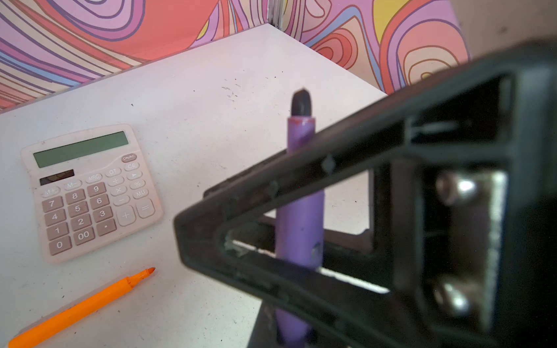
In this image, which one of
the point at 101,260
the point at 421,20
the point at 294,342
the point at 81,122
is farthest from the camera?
the point at 421,20

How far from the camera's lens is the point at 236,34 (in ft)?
2.023

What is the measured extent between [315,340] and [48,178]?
14.69 inches

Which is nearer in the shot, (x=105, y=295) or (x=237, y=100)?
(x=105, y=295)

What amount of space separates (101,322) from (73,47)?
0.440 meters

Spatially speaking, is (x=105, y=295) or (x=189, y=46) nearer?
(x=105, y=295)

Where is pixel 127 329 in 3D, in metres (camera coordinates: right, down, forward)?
(-0.155, 0.150, 0.236)

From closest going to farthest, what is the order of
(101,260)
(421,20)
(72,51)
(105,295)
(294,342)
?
(294,342) → (105,295) → (101,260) → (72,51) → (421,20)

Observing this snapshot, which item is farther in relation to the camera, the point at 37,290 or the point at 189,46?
the point at 189,46

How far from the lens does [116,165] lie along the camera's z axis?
31.4 centimetres

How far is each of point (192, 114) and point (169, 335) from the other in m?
0.325

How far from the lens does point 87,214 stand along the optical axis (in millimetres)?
278

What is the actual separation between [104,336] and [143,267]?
0.065 m

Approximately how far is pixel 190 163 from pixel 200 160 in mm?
15

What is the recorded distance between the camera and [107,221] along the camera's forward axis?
27.9 centimetres

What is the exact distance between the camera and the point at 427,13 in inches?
18.29

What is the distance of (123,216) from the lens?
11.19 inches

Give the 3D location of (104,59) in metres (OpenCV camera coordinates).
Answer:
(-0.343, -0.211, 0.463)

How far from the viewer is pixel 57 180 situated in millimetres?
292

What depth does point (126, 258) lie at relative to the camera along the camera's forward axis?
0.273 m

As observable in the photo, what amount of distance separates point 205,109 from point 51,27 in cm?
26.1

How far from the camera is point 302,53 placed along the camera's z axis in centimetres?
60.6

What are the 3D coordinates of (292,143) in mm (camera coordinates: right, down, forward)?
(4, -8, 60)
